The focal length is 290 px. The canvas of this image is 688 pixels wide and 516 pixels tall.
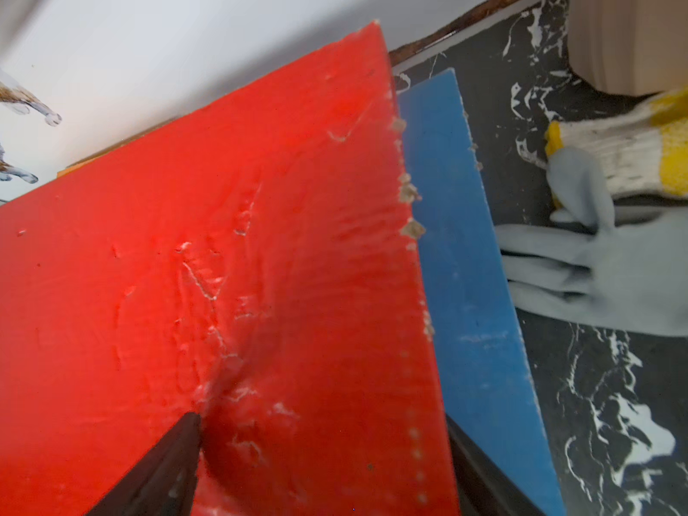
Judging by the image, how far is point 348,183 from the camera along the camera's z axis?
8.7cm

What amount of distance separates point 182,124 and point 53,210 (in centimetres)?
10.3

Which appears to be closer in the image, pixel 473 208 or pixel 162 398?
pixel 162 398

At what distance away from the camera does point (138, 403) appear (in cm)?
10.5

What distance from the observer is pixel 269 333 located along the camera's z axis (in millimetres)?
89

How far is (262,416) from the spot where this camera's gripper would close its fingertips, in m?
0.020

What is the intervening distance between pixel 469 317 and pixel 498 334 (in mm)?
16

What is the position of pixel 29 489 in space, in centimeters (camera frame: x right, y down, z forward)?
(-15.2, 10.5, 12.3)

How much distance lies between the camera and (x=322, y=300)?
85mm

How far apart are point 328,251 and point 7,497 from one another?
0.679ft

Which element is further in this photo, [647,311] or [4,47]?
[4,47]

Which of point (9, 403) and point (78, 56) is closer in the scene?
point (9, 403)

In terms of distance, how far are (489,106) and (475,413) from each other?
271 mm

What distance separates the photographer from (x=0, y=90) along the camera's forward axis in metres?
0.325

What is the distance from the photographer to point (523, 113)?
293mm

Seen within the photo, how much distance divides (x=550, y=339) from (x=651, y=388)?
0.063 meters

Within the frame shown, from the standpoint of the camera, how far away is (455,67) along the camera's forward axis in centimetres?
32.6

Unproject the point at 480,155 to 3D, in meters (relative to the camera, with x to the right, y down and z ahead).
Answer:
(0.133, -0.095, 0.302)

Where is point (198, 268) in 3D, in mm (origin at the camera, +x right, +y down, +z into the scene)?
(-55, 4, 104)

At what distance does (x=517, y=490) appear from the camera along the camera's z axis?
6.8 cm

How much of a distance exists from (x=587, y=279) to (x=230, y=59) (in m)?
0.420

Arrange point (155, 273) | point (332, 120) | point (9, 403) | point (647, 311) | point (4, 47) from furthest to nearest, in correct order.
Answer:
point (4, 47) → point (647, 311) → point (9, 403) → point (155, 273) → point (332, 120)

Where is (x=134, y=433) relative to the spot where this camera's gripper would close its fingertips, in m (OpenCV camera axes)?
(-0.072, 0.012, 0.009)

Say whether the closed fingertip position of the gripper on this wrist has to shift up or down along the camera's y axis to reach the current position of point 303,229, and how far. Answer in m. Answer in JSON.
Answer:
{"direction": "up", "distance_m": 0.060}

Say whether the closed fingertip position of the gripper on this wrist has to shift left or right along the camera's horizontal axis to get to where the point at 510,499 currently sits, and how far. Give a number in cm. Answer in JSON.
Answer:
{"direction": "right", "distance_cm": 4.4}

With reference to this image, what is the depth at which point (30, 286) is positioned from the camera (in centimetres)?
14.7

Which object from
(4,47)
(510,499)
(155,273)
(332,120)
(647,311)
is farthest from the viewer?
(4,47)
